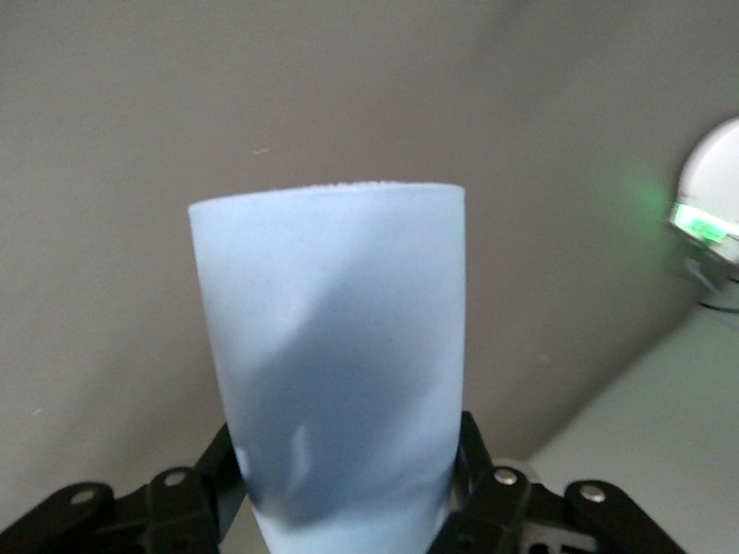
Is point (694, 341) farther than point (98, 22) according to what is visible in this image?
Yes

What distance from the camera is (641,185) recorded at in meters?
0.594

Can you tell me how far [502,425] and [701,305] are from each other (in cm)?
38.5

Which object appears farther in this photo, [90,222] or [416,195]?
[90,222]

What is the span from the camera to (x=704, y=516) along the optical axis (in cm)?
65.0

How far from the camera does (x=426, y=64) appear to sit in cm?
46.4

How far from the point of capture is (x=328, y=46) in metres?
0.437

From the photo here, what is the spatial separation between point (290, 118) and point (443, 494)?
1.370 ft

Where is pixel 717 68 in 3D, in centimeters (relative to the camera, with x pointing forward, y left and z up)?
(53.6, -41.7, 25.4)

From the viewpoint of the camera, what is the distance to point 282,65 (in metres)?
0.436

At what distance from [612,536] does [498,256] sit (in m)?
0.533

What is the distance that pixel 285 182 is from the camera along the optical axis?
493mm

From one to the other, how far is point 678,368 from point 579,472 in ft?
0.802

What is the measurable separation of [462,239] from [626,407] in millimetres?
805

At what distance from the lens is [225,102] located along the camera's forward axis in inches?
17.40

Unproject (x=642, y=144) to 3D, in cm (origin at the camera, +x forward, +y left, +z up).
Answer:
(56.5, -34.5, 17.1)

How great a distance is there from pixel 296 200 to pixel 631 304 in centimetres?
73.6

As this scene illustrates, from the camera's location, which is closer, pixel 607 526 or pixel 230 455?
pixel 607 526

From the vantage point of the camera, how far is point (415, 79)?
0.469 m

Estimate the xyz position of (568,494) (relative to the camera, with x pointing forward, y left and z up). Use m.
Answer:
(0.105, -0.046, -0.051)

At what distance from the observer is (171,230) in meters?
0.491

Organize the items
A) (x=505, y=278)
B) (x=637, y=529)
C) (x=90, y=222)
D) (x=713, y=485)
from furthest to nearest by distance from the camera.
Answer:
(x=713, y=485) → (x=505, y=278) → (x=90, y=222) → (x=637, y=529)

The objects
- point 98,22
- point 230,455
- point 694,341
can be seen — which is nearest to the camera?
point 230,455
